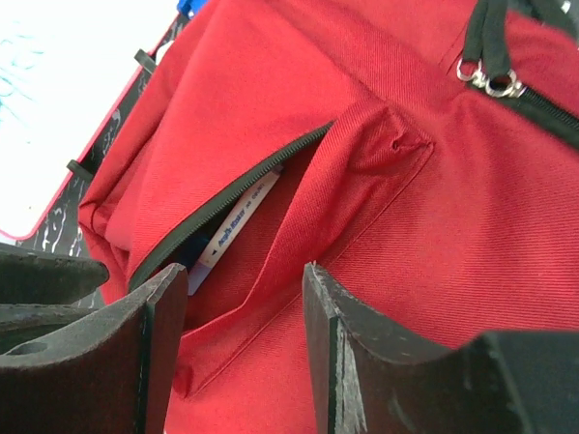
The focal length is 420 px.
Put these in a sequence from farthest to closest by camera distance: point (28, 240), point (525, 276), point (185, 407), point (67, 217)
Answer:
point (28, 240) → point (67, 217) → point (185, 407) → point (525, 276)

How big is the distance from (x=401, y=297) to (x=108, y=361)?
0.557 ft

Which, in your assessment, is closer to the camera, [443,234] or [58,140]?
[443,234]

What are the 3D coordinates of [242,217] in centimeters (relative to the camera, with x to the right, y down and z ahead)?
(-2.9, 0.1, 25.6)

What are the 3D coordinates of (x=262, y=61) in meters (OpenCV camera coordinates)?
(-0.017, -0.095, 0.257)

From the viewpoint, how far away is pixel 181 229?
22.4 centimetres

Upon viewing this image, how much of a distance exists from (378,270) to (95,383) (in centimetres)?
17.8

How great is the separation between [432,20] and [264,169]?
0.417 ft

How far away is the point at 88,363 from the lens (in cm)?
6.3

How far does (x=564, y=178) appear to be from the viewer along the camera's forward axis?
169 millimetres

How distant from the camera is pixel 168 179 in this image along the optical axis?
249 mm

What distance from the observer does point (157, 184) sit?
9.97 inches

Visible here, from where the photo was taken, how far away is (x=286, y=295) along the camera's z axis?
0.249 meters

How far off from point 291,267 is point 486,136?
11.3 cm

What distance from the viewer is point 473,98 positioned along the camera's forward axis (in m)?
0.212

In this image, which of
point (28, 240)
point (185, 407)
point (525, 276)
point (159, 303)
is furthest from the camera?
point (28, 240)

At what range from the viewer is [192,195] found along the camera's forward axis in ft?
0.753

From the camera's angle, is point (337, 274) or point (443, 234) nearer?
point (443, 234)

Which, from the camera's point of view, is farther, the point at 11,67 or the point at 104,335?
the point at 11,67

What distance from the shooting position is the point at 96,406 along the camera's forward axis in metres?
0.064

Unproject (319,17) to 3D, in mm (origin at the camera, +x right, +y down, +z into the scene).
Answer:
(18, -123, 261)

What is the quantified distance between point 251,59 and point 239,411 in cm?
22.2

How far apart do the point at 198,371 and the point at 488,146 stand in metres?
0.222
